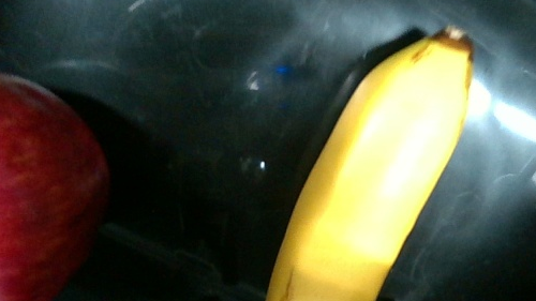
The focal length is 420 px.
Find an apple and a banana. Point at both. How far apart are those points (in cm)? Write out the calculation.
Apple: at (43, 170), depth ≈ 10.3 cm
Banana: at (376, 171), depth ≈ 12.1 cm
Difference in the image plane ≈ 8.6 cm
Depth difference = 12.1 − 10.3 = 1.8 cm
Total distance = √(difference in the image plane² + depth difference²) = √(8.6² + 1.8²) = 8.8 cm
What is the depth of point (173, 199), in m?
0.160
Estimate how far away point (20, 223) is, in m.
0.098
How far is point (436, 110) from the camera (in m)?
0.118
